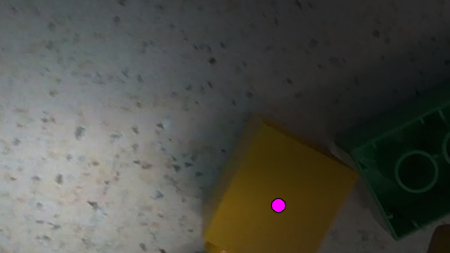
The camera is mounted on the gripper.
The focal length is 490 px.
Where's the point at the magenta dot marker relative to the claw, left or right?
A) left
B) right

B) right

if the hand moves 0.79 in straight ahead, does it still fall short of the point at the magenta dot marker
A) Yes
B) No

A) Yes

